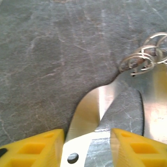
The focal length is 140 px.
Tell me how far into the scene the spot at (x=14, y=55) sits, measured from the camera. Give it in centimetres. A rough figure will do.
8 cm
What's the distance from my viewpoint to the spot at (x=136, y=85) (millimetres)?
107 mm
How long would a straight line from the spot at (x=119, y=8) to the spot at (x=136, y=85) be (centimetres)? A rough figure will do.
6 cm
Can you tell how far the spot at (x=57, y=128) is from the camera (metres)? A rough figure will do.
0.09 m
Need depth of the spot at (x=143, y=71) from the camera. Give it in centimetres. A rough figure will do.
11 cm
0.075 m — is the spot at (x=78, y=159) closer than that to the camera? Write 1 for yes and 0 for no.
0
